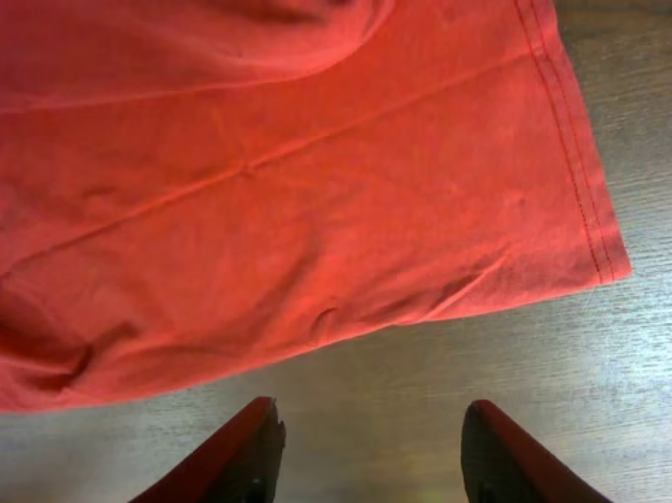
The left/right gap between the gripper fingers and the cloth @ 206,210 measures 4 inches left.
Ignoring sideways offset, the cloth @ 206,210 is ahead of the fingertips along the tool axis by 7 inches.
